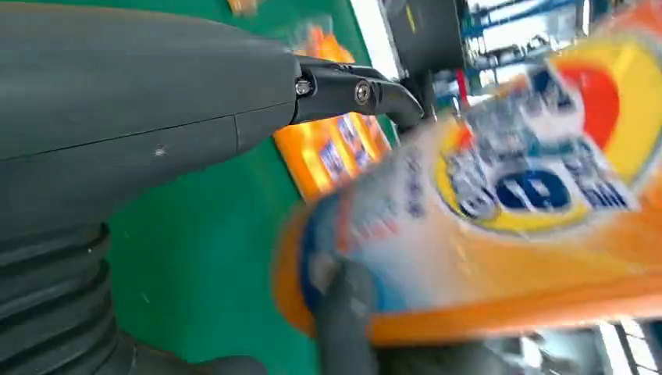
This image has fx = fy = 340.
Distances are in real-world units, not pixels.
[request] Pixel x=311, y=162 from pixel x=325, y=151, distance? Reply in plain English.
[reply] Best guess: 34 millimetres.
